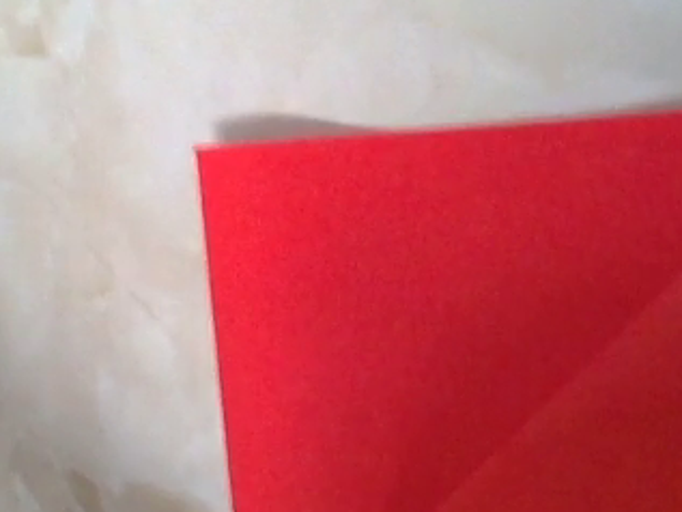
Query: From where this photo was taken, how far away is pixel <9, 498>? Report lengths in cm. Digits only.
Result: 15.6
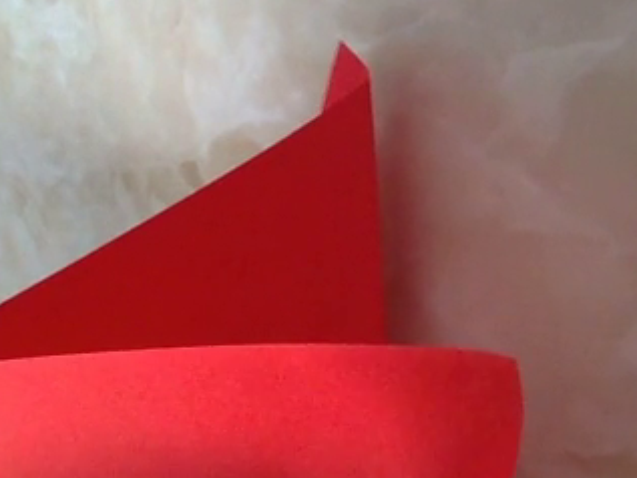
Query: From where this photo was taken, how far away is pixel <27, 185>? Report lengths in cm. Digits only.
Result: 30.7
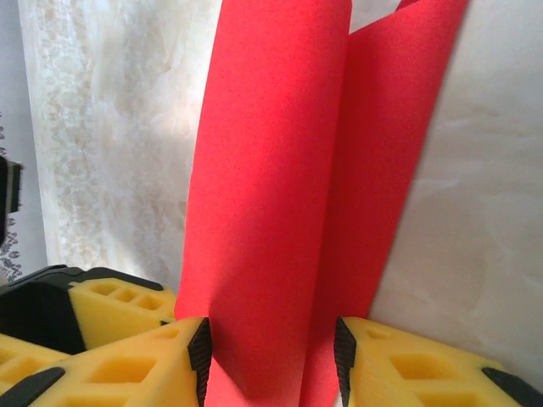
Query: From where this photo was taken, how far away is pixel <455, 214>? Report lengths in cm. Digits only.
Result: 7.2
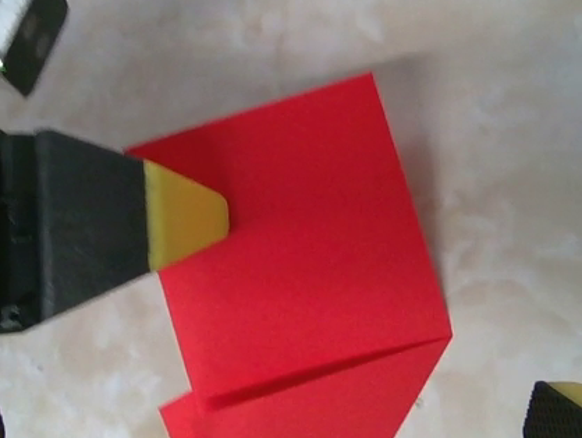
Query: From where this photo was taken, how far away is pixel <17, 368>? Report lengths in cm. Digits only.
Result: 34.1
